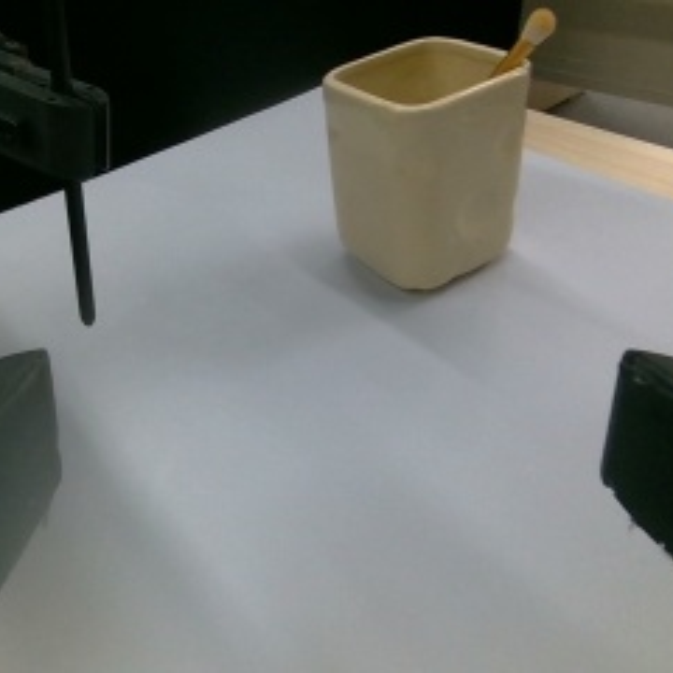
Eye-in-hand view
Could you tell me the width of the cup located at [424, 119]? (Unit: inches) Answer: I'd estimate 3.8 in.
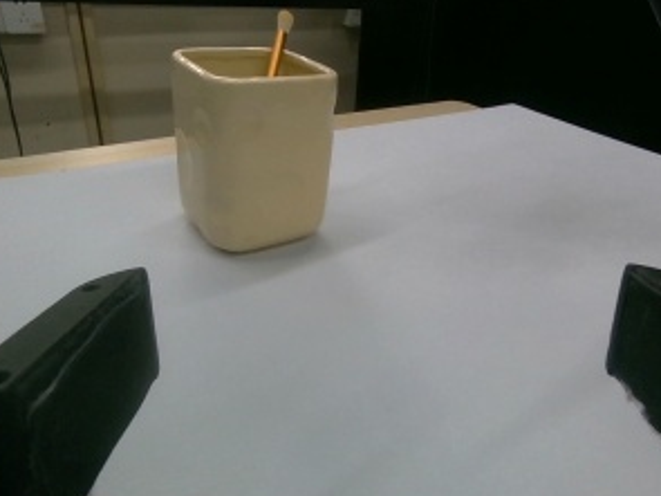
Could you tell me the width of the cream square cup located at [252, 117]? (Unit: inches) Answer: I'd estimate 3.7 in.
